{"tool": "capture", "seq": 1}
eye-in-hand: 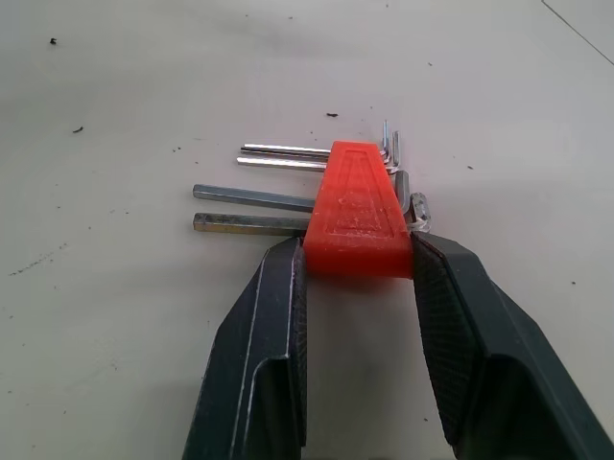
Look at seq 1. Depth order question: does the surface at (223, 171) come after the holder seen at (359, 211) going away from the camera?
Yes.
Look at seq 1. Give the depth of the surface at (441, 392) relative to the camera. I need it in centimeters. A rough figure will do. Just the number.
7
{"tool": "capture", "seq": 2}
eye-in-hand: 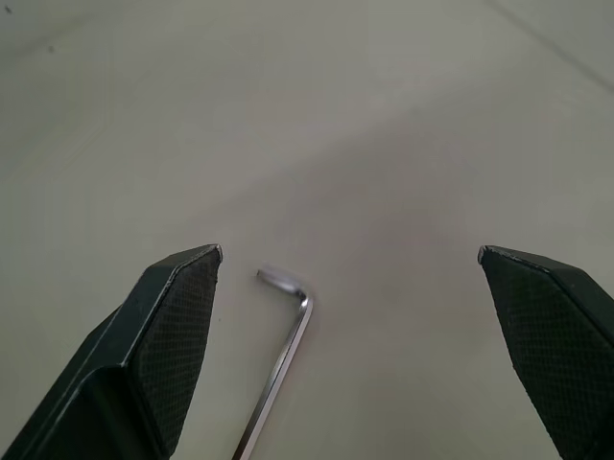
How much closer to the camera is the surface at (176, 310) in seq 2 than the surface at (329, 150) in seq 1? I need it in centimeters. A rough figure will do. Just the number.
6
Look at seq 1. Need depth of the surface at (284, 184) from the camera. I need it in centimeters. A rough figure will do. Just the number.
12
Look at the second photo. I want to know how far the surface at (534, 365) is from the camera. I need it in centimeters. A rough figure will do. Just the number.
8
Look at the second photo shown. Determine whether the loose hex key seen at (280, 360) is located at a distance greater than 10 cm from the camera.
Yes.
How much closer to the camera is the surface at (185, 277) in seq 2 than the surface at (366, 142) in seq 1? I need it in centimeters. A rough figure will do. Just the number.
6
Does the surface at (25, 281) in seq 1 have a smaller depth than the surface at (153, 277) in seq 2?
No.
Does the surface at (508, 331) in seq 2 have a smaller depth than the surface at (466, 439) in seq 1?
No.
